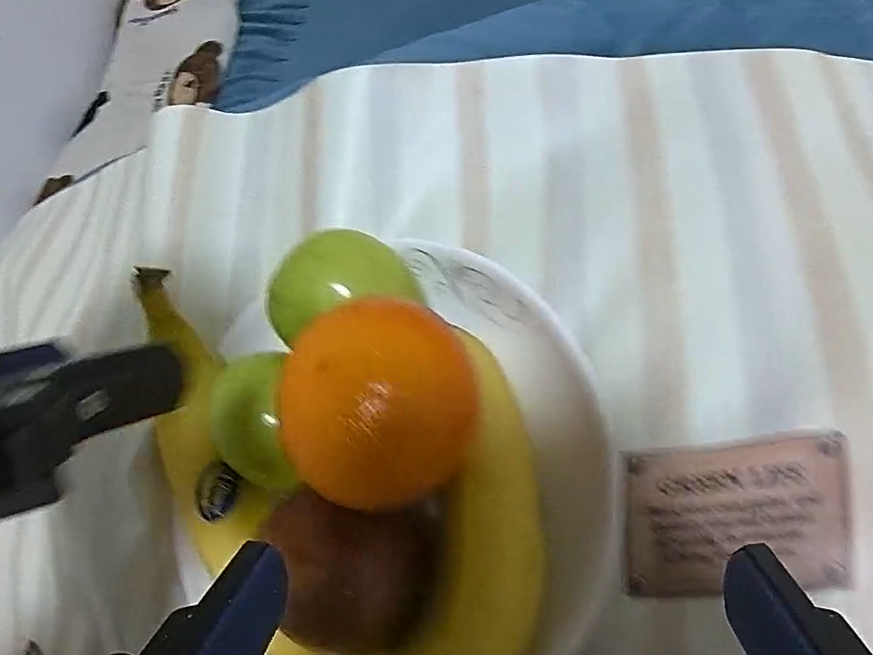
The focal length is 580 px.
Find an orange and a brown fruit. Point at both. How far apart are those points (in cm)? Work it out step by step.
Orange: pixel (375, 383), depth ≈ 15.0 cm
Brown fruit: pixel (359, 569), depth ≈ 16.5 cm
Offset in the image plane ≈ 5.7 cm
Depth offset = 16.5 - 15.0 = 1.5 cm
Straight-line distance = √(offset in the image plane² + depth offset²) = √(5.7² + 1.5²) = 5.9 cm
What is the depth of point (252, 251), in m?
0.26
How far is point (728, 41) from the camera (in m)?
0.23
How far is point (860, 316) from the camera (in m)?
0.17
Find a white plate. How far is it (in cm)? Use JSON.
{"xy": [468, 291], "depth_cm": 21.1}
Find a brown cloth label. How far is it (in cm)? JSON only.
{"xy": [701, 502], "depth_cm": 16.8}
